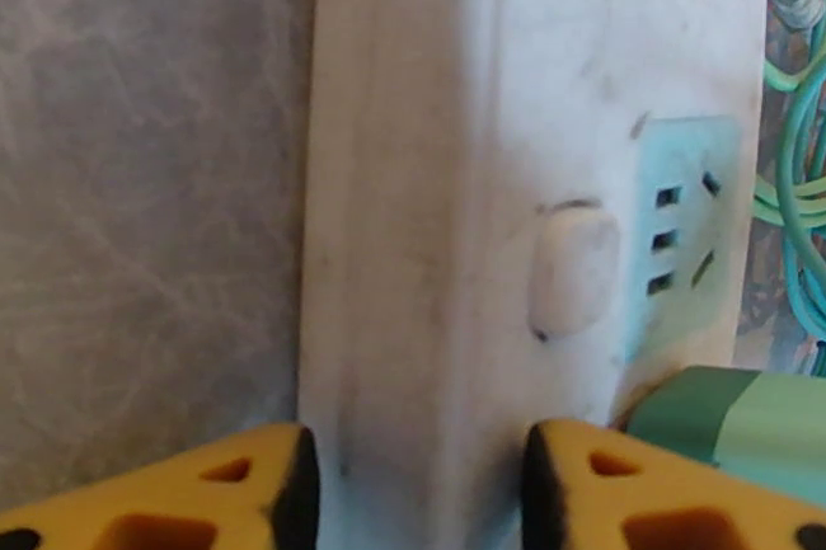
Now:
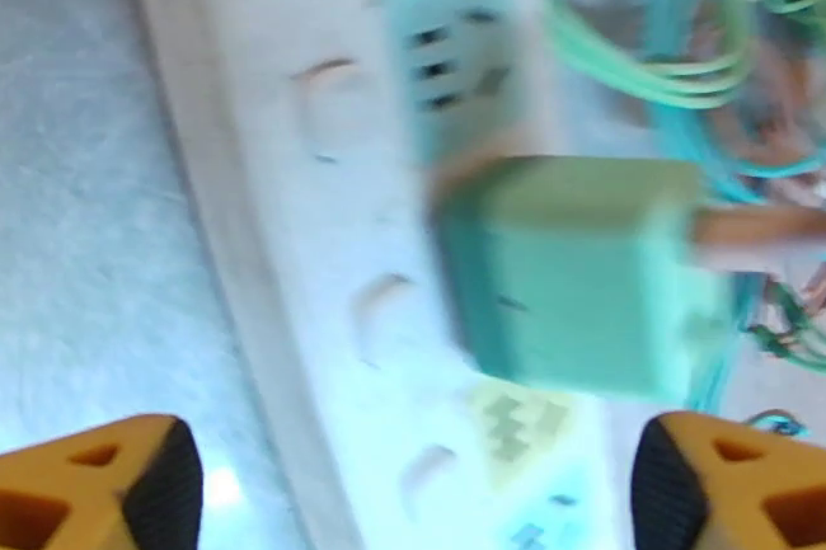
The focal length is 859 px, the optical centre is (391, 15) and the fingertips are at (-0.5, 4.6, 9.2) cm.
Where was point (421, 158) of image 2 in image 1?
[625, 354]
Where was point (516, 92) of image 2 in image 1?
[717, 286]
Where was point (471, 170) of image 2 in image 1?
[660, 378]
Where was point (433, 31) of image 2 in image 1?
[673, 189]
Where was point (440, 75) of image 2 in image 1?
[664, 248]
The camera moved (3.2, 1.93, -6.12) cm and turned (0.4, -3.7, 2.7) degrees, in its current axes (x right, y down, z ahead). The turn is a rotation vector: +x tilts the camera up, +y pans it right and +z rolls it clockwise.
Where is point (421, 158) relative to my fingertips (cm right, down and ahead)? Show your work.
Match in image 1: (625, 354)
Lens distortion: small
Without the rotation = (625, 354) rotated by (-0.4, 3.7, -2.7) degrees = (703, 355)
Disparity in x = 703 − 421 = 282 px
Pixels from centre = 703 − 391 = 312 px
Depth = (focal length × move right − pixels from centre × move ahead) / disparity = (859 × 3.2 − 312 × (-6.12)) / 282 = (2748.8 − (-1909.44)) / 282 = 4658.24 / 282 = 16.5 cm
Right of the camera = (x − centre x) × depth / focal length = (421 − 391) × 16.5 / 859 = 0.6 cm
Down from the camera = (y − centre y) × depth / focal length = (158 − 15) × 16.5 / 859 = 2.7 cm
From the fingertips = (right, down, depth) − fingertips = (0.6, 2.7, 16.5) − (-0.5, 4.6, 9.2) = (1.1, -1.9, 7.3) cm
Between the fingers? no
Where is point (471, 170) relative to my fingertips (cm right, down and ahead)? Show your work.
Match in image 1: (660, 378)
Lens distortion: too large to triangulate
Depth by eye ≈ 16.5 cm
Right of the camera = (x − centre x) × depth / focal length = (471 − 391) × 16.5 / 859 = 1.5 cm
Down from the camera = (y − centre y) × depth / focal length = (170 − 15) × 16.5 / 859 = 3.0 cm
From the fingertips = (right, down, depth) − fingertips = (1.5, 3.0, 16.5) − (-0.5, 4.6, 9.2) = (2.0, -1.6, 7.3) cm
Between the fingers? no
